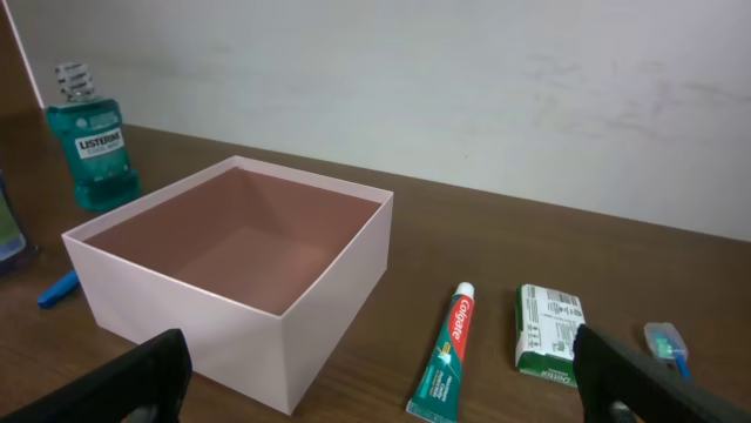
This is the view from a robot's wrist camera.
For alignment with the toothpaste tube at pixel (434, 403), how should the TCP move across and up or down in its own frame? Write numbers in words.
Answer: right: four centimetres / down: sixteen centimetres
Figure out the distance from the fingertips to the small green-and-white carton at pixel (548, 309). Write numbers in words.
Answer: twenty-eight centimetres
What's the forward offset of the toothpaste tube at pixel (434, 403) from the fingertips along the tool axis? Write numbers in words.
Answer: eleven centimetres
